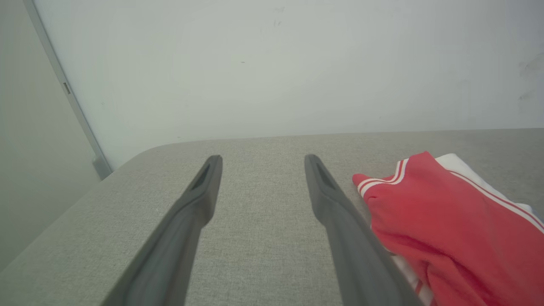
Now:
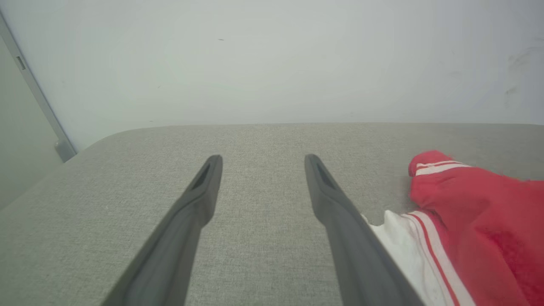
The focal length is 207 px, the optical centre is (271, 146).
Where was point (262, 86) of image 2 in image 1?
[280, 102]
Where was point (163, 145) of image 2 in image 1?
[197, 157]
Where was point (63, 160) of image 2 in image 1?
[100, 175]
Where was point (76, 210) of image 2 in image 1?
[131, 213]
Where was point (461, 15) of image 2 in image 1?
[467, 28]
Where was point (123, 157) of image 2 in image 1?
[163, 168]
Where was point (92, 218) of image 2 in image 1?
[146, 219]
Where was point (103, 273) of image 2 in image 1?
hidden
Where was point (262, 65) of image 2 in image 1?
[280, 83]
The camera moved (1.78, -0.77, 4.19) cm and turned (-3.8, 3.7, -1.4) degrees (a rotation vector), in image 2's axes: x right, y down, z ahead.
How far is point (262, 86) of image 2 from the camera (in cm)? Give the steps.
Same point in image 1: (280, 102)
Lens distortion: small
Corrected for the turn = (280, 102) rotated by (3.8, -3.7, 1.4) degrees = (268, 88)
Disparity in x = 268 - 262 = 6 px, too small to triangulate
Depth ≈ 61.0 cm
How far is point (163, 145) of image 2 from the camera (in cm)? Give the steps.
Same point in image 1: (197, 157)
Lens distortion: small
Corrected for the turn = (197, 157) rotated by (3.8, -3.7, 1.4) degrees = (182, 141)
Disparity in x = 182 - 163 = 19 px
Pixels from centre = 182 - 271 = -89 px
Depth = (focal length × move right - pixels from centre × move ahead) / disparity = (207 × 1.78 - (-89) × 4.19) / 19 = (368.46 - (-372.91)) / 19 = 741.37 / 19 = 39.0 cm
